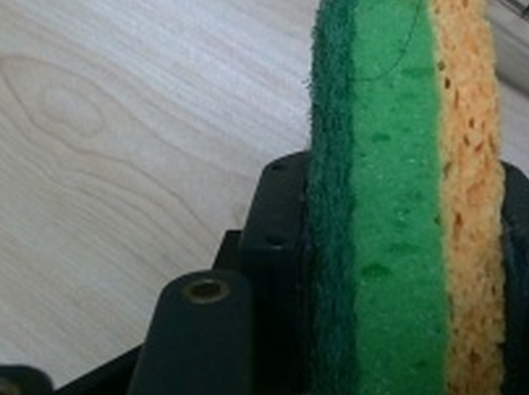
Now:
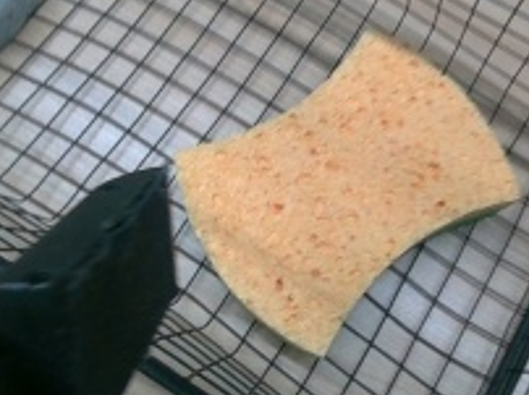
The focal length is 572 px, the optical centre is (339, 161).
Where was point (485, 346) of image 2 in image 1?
out of view
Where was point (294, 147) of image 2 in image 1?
out of view
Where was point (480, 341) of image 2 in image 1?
out of view
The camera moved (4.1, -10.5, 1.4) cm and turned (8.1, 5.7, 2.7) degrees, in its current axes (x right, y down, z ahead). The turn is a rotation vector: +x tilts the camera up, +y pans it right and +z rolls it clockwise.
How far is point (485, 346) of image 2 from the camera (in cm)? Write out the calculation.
Same point in image 1: out of view, so can't triangulate
Depth by eye ~ 19.5 cm
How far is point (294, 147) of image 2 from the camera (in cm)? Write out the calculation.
Same point in image 1: out of view, so can't triangulate
Depth by eye ~ 18.5 cm
